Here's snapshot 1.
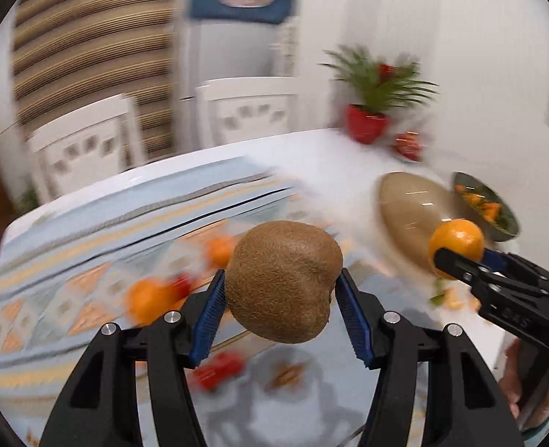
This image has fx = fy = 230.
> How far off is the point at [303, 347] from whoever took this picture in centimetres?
22.6
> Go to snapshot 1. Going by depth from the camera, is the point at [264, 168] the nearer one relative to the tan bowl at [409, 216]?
No.
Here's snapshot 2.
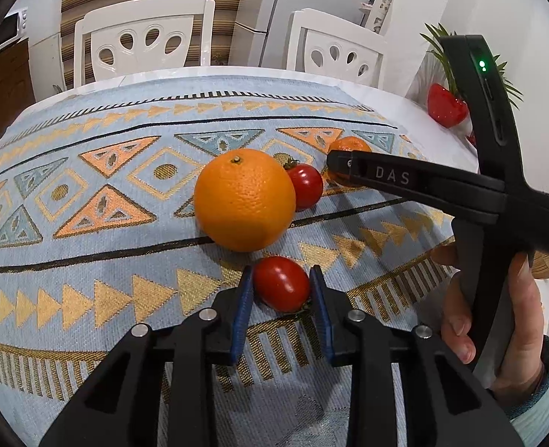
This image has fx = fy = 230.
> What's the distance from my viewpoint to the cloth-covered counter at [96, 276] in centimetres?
10.5
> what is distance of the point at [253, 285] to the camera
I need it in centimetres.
11.9
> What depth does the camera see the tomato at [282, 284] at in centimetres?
11.1
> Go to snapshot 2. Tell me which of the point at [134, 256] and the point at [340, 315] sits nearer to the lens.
point at [340, 315]
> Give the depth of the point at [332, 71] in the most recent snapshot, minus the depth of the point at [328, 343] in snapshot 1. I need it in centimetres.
31.2
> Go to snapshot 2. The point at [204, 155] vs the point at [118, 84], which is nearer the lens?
point at [204, 155]
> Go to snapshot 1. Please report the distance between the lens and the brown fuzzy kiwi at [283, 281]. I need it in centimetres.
9.2
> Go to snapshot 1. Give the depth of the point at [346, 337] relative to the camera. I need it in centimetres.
23.5
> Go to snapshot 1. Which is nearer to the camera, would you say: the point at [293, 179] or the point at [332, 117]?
point at [293, 179]
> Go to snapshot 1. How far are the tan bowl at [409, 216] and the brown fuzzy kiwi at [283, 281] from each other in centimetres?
41.4
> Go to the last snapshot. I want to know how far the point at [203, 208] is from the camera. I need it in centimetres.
11.2
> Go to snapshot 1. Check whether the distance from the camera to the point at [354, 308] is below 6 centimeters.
No.
